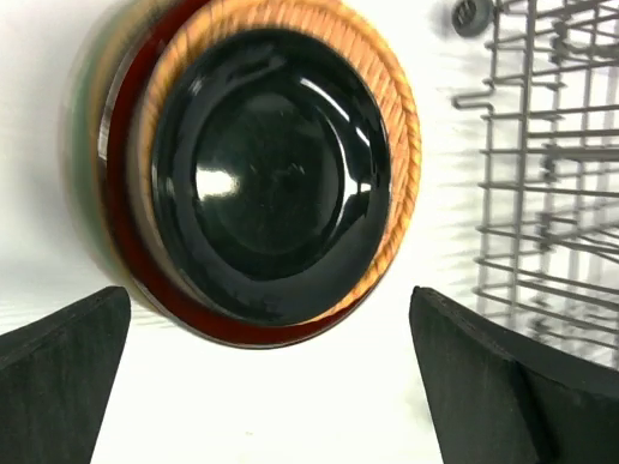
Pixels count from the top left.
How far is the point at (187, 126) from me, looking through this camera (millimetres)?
210 millimetres from the camera.
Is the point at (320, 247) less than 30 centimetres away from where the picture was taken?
yes
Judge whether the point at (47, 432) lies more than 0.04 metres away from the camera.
yes
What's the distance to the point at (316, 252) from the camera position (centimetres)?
Estimated at 25.9 centimetres.
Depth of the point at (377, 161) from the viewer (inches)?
Maybe 10.6 inches.
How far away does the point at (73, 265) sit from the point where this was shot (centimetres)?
It's about 27.5 centimetres away.
